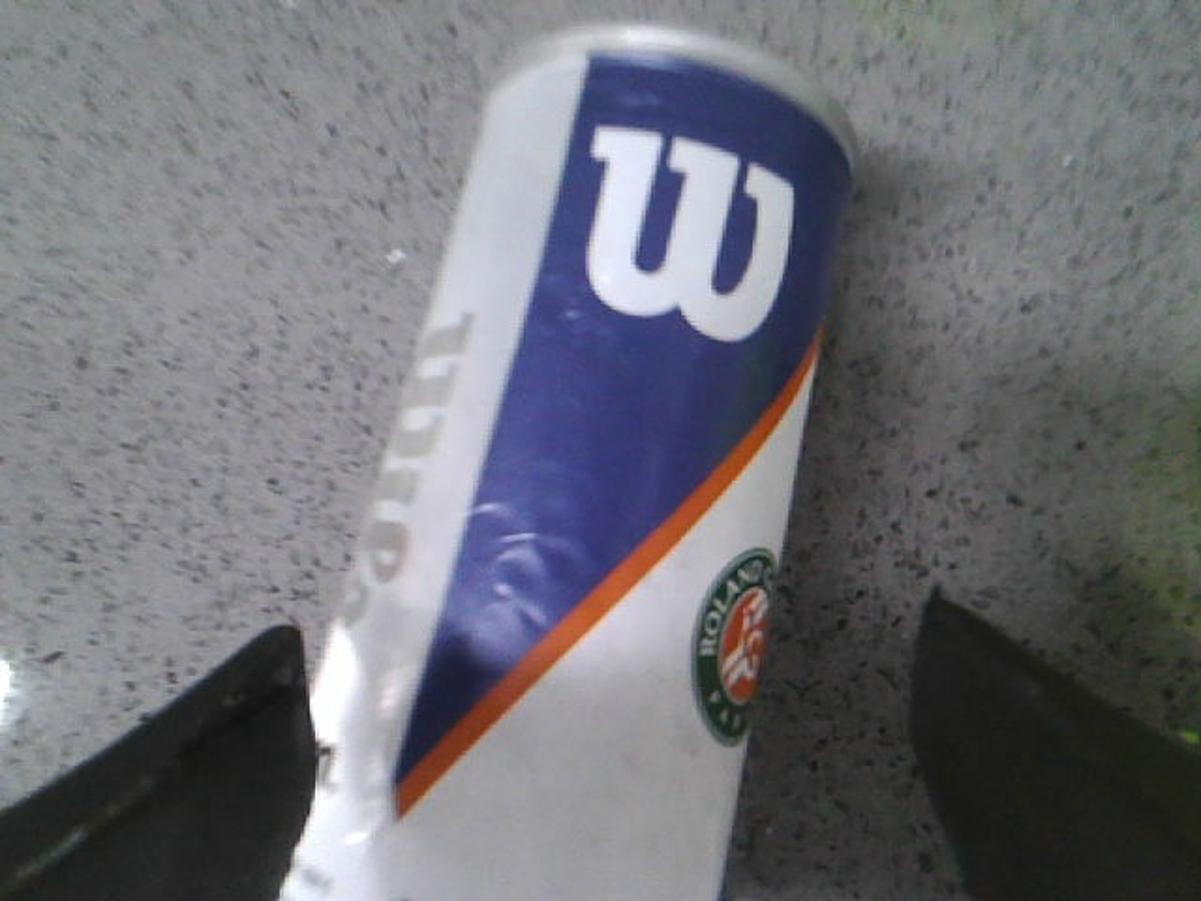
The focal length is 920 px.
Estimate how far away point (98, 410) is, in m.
0.243
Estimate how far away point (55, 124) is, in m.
0.276
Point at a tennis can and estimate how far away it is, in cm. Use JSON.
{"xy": [601, 488], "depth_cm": 13.5}
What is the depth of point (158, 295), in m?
0.249
